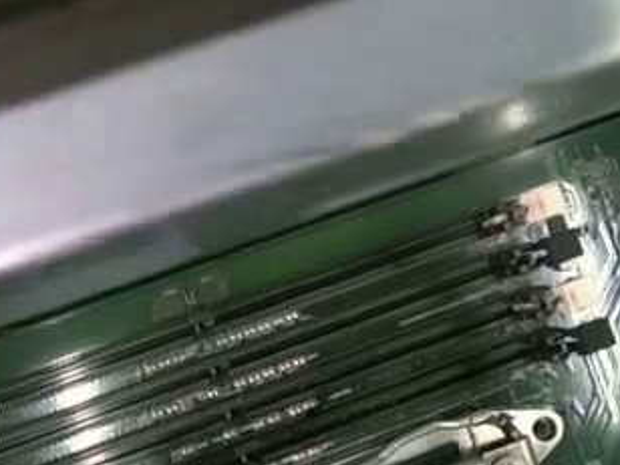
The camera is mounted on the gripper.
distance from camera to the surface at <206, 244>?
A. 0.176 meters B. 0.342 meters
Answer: A. 0.176 meters
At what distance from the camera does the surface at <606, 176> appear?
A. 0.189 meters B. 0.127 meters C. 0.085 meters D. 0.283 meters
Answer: A. 0.189 meters
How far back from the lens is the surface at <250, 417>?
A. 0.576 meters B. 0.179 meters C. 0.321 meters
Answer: B. 0.179 meters
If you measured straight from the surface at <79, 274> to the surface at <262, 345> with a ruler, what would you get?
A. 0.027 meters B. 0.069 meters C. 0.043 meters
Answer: C. 0.043 meters
